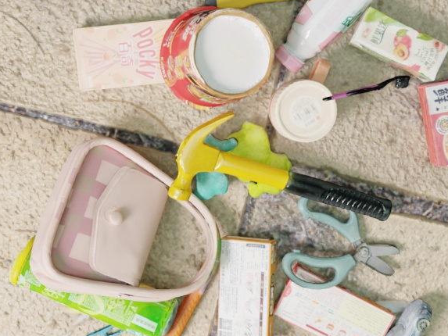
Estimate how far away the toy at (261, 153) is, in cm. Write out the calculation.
Edge pixels: (245, 122), (276, 193)
Real size ~ 10.7 cm
Size in pixels = sqrt((276 - 245)**2 + (193 - 122)**2) = 77 px
Focal length ~ 720 px
Depth = focal length * real size / size in pixels = 720 * 10.7 / 77 = 100.1 cm
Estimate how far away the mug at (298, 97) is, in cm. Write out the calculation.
Edge pixels: (317, 59), (317, 140)
Real size ~ 10.6 cm
Size in pixels = 140 - 59 = 81 px
Depth = focal length * real size / size in pixels = 720 * 10.6 / 81 = 94.2 cm
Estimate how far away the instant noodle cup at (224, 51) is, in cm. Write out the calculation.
Edge pixels: (159, 59), (274, 59)
Real size ~ 14.6 cm
Size in pixels = 274 - 159 = 115 px
Depth = focal length * real size / size in pixels = 720 * 14.6 / 115 = 91.4 cm
